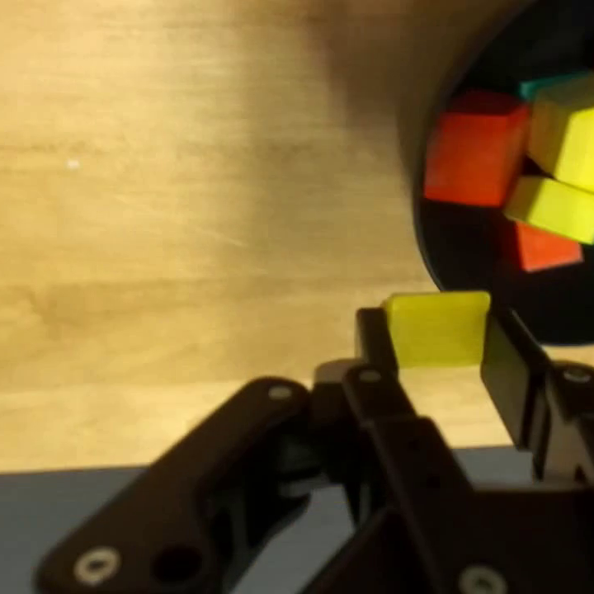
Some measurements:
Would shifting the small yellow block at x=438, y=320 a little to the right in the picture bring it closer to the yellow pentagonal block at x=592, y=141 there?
yes

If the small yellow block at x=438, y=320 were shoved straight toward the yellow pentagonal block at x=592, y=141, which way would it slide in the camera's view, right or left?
right

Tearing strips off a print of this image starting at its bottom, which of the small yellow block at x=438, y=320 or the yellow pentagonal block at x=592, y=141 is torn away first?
the small yellow block

